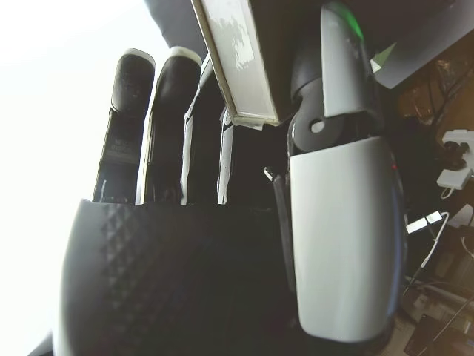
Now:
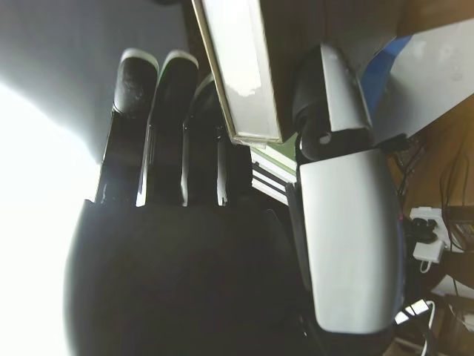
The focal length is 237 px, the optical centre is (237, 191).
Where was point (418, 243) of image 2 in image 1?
[444, 170]
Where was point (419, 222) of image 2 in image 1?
[451, 145]
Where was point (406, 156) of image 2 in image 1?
[451, 79]
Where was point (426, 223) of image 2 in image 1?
[457, 147]
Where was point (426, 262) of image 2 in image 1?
[448, 189]
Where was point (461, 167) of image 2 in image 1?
out of view
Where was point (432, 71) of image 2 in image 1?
out of view
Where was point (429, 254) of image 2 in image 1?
[454, 181]
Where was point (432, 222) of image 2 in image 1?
[464, 146]
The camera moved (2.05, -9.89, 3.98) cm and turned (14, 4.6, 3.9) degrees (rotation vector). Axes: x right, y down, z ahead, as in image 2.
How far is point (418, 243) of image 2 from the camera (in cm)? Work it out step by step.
Same point in image 1: (444, 170)
Lens distortion: too large to triangulate
Depth by eye ≈ 75.0 cm
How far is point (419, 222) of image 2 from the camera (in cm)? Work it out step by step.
Same point in image 1: (451, 145)
Lens distortion: too large to triangulate
Depth by eye ≈ 69.6 cm
